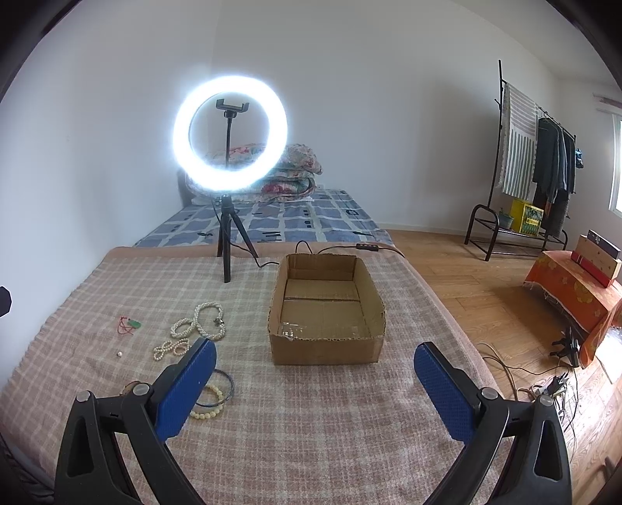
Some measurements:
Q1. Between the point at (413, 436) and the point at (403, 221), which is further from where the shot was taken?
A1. point at (403, 221)

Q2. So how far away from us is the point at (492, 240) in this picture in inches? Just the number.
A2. 55.3

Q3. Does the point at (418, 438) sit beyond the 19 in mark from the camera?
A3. No

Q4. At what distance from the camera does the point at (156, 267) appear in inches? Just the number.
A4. 22.2

